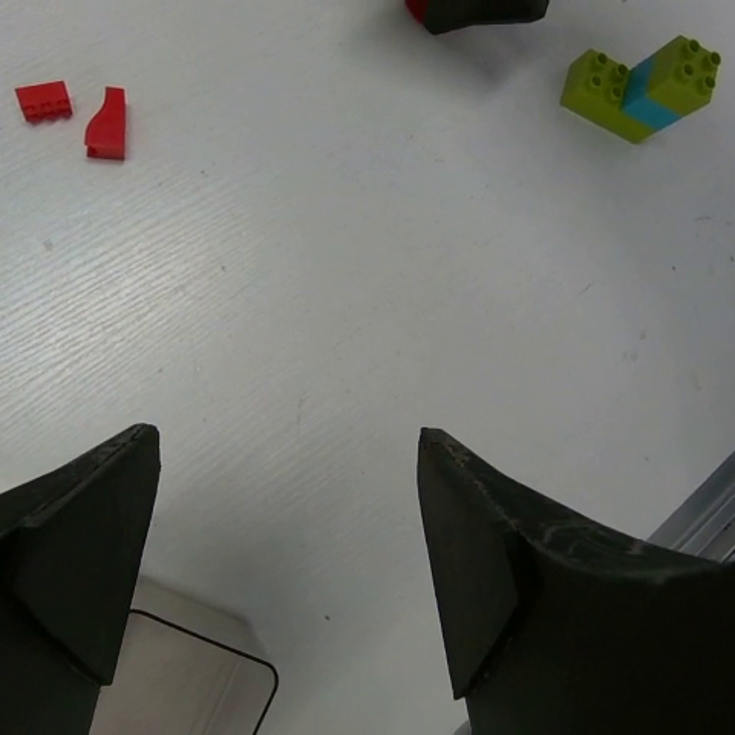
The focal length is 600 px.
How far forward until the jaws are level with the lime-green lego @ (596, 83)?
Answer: 304mm.
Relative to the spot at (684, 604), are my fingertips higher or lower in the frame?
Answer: Higher.
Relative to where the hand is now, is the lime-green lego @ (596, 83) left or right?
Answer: Right.
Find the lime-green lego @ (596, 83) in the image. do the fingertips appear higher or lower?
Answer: Lower.
